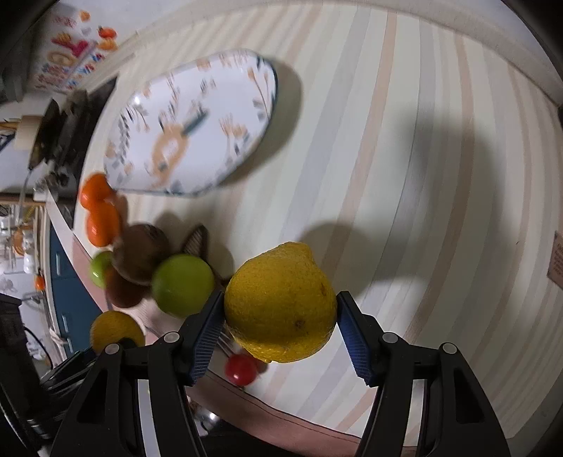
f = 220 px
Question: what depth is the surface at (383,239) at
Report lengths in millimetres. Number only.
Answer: 146

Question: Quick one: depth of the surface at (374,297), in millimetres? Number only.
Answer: 149

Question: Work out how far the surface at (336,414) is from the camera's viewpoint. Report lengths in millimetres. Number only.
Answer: 155

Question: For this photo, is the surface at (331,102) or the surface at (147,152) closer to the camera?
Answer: surface at (331,102)

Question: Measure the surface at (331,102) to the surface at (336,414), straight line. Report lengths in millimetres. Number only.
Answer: 288

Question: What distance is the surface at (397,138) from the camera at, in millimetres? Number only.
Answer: 139

